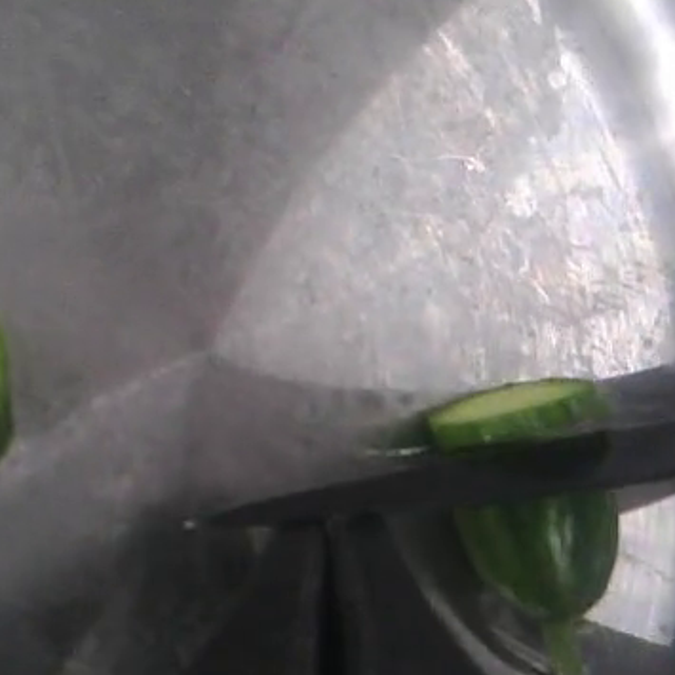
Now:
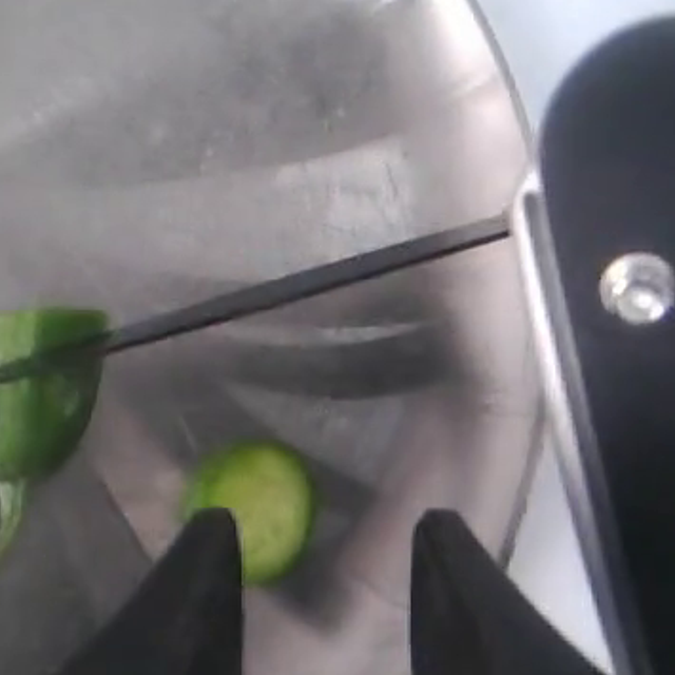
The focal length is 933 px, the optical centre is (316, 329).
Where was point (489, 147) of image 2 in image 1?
[632, 262]
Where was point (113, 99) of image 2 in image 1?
[208, 217]
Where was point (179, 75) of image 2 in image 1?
[289, 177]
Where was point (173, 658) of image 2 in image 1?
on the gripper
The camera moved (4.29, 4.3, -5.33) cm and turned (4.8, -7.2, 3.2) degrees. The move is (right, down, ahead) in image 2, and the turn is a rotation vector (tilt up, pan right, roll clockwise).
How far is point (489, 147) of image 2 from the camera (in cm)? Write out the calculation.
Same point in image 1: (632, 262)
Lens distortion: small
With the camera's turn undone = (632, 262) rotated by (-4.8, 7.2, -3.2) degrees = (766, 317)
Disparity in x = 766 − 489 = 277 px
Pixels from centre = 766 − 316 = 450 px
Depth = (focal length × move right − pixels from centre × move ahead) ÷ disparity = (933 × 4.29 − 450 × (-5.33)) ÷ 277 = (4002.57 − (-2398.5)) ÷ 277 = 6401.07 ÷ 277 = 23.1 cm
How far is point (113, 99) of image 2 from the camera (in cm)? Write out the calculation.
Same point in image 1: (208, 217)
Lens distortion: small
With the camera's turn undone = (208, 217) rotated by (-4.8, 7.2, -3.2) degrees = (322, 299)
Disparity in x = 322 − 113 = 209 px
Pixels from centre = 322 − 316 = 6 px
Depth = (focal length × move right − pixels from centre × move ahead) ÷ disparity = (933 × 4.29 − 6 × (-5.33)) ÷ 209 = (4002.57 − (-31.98)) ÷ 209 = 4034.55 ÷ 209 = 19.3 cm
